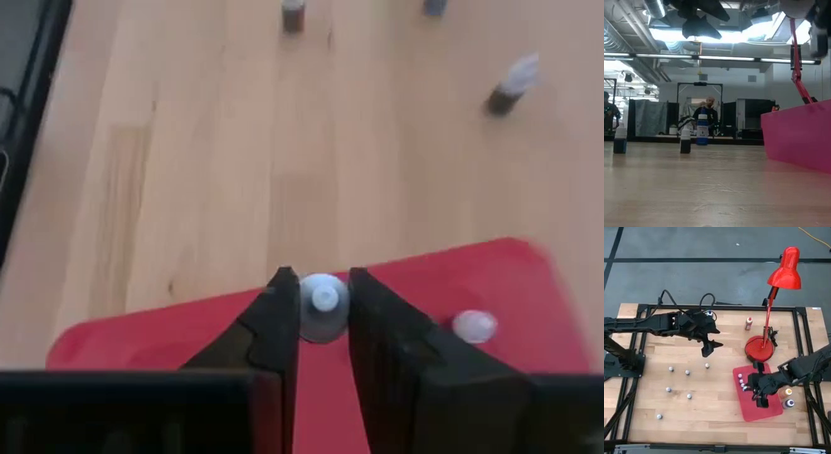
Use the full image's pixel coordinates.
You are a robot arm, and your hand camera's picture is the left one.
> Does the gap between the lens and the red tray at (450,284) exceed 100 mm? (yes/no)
Yes.
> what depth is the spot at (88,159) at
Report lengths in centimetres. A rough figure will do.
31 cm.
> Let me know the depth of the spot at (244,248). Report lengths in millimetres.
280 mm.
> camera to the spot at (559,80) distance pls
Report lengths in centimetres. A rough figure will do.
32 cm.
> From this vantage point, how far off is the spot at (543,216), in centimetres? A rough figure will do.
28 cm.
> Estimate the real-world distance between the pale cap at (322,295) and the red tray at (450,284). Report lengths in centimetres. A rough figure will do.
19 cm.
